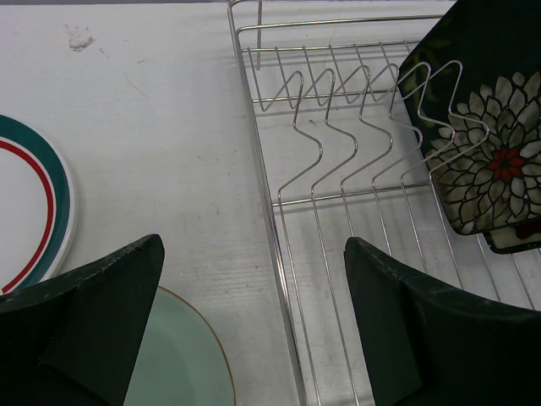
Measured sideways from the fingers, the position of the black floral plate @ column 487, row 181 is nineteen centimetres to the right.
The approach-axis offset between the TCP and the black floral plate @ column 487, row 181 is eleven centimetres.
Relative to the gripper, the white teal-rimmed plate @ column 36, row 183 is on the left.
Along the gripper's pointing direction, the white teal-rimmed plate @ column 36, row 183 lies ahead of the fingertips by twelve centimetres.
